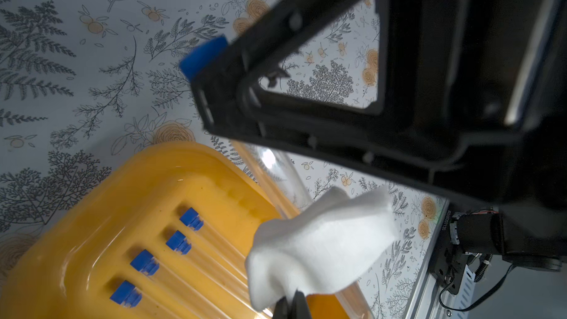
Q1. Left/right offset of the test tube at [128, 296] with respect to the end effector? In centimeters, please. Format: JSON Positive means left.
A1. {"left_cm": 13.2}

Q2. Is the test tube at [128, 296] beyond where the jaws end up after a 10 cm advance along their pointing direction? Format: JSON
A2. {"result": false}

